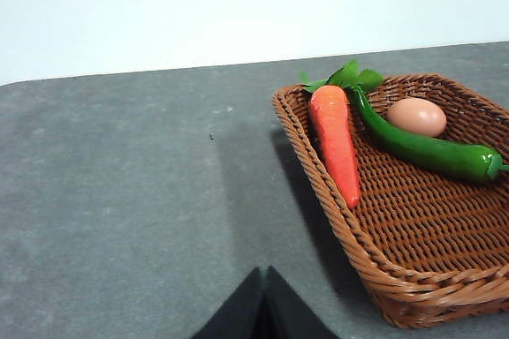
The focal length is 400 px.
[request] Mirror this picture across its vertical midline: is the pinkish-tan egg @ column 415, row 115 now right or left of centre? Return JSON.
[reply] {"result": "left"}
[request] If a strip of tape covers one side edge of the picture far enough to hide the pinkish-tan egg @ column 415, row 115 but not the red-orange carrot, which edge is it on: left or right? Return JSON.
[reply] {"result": "right"}
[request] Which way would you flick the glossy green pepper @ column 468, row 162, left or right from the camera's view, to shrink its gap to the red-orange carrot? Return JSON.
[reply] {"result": "left"}
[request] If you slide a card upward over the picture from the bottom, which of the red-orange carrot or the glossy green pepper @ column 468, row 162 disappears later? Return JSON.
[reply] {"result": "the red-orange carrot"}
